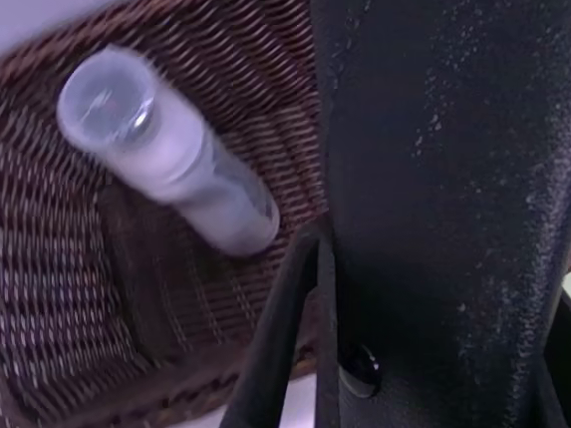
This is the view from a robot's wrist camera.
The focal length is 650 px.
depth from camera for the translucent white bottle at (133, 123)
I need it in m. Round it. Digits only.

0.23

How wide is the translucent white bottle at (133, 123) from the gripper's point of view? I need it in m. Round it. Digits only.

0.04

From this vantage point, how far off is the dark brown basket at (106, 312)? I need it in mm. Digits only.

372

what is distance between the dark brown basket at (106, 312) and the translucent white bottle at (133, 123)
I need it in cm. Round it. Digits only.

17

